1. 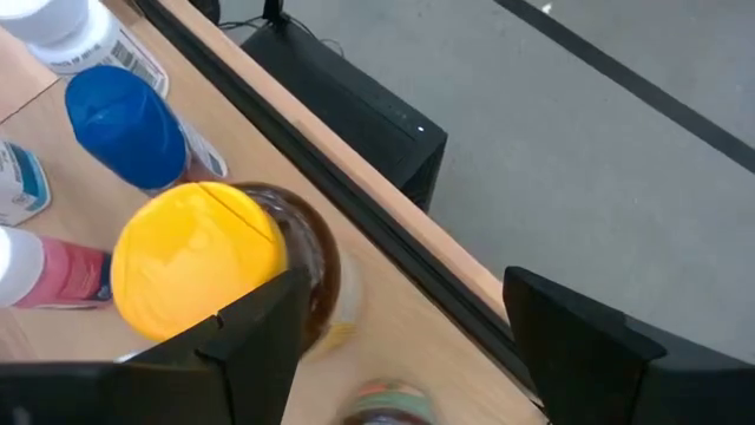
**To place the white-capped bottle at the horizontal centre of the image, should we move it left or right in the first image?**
right

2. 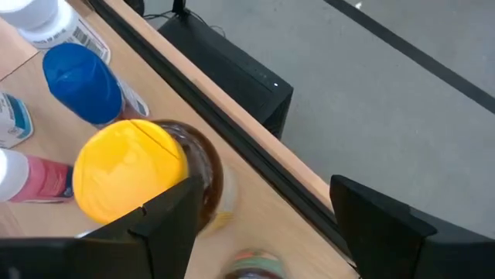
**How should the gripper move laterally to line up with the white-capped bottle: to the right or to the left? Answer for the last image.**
left

